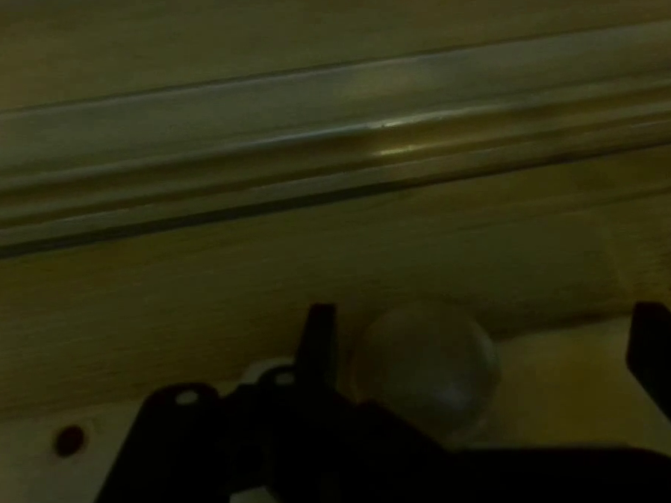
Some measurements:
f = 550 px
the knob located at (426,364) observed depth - 15.9 centimetres
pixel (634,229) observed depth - 19.4 centimetres
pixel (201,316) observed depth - 18.9 centimetres
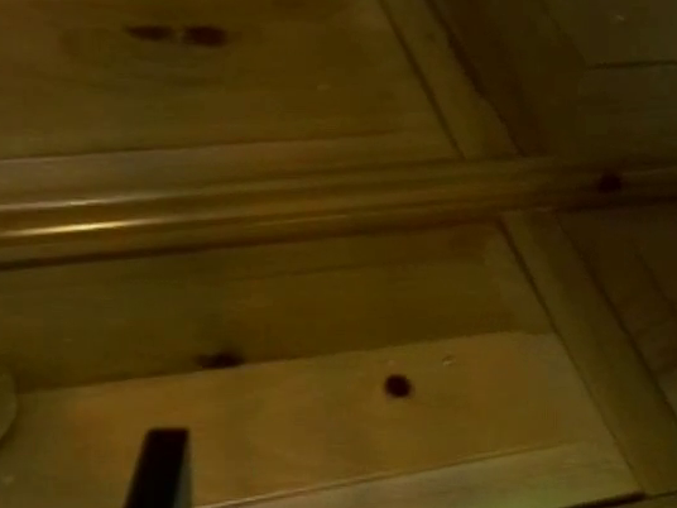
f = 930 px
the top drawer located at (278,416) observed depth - 36.0 centimetres
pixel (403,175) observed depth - 45.5 centimetres
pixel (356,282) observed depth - 41.8 centimetres
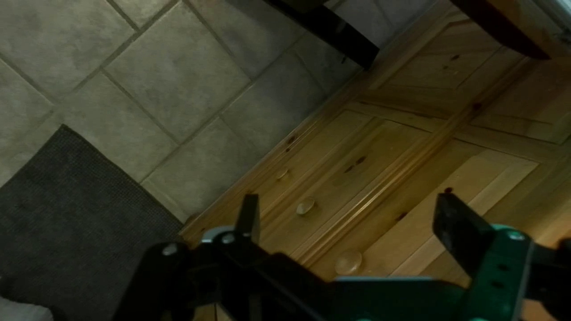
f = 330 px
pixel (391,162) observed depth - 60.3 centimetres
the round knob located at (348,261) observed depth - 46.6 centimetres
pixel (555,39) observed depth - 39.1 centimetres
